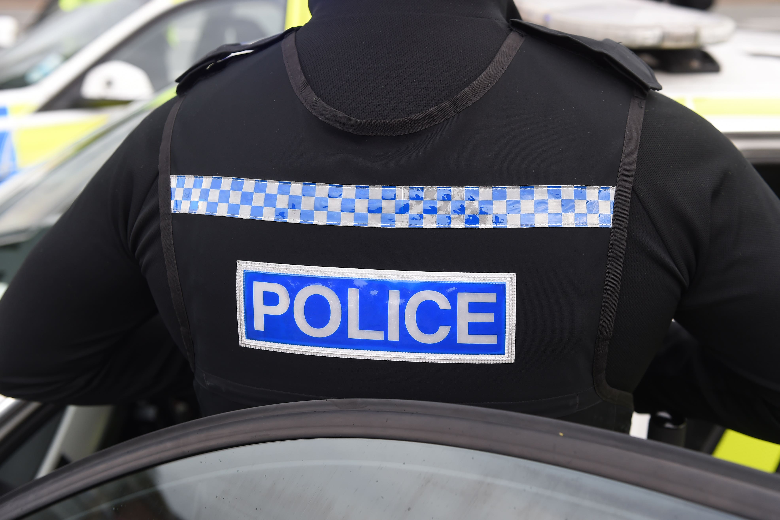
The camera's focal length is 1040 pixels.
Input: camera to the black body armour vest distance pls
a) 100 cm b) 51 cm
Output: a
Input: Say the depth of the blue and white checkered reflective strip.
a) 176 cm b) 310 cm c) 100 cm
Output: c
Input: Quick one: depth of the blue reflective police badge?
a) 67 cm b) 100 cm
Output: b
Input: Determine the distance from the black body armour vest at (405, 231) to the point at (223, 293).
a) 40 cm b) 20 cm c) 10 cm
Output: b
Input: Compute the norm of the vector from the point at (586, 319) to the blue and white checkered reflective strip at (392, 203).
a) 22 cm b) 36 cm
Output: a
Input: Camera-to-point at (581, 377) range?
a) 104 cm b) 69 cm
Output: a
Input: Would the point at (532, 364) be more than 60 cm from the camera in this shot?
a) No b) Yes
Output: b
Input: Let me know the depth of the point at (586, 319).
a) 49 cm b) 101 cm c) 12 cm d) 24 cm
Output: b
